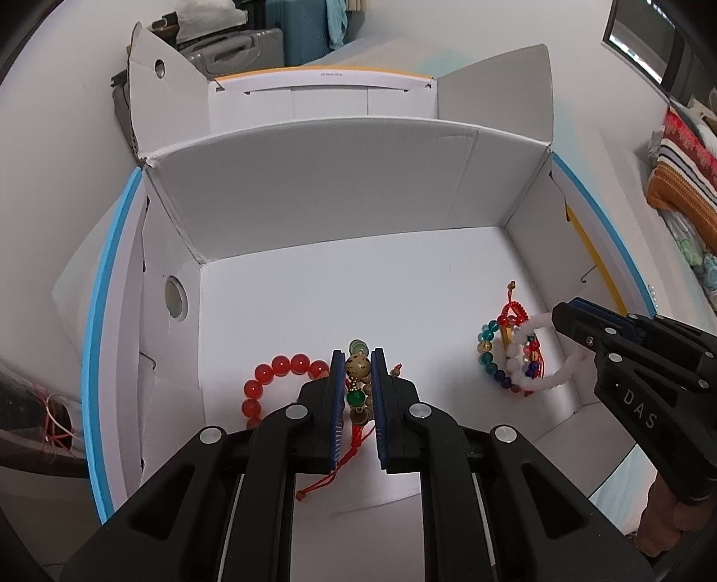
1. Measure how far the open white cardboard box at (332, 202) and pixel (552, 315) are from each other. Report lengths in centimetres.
About 17.8 centimetres, straight-line.
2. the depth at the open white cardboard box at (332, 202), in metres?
Roughly 0.208 metres.
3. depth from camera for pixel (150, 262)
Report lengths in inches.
Somewhere near 5.3 inches.
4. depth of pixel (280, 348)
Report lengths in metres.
I'd estimate 0.198 metres.
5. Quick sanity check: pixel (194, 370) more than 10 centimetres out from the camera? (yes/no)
Yes.
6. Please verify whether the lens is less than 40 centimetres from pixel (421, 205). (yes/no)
Yes.
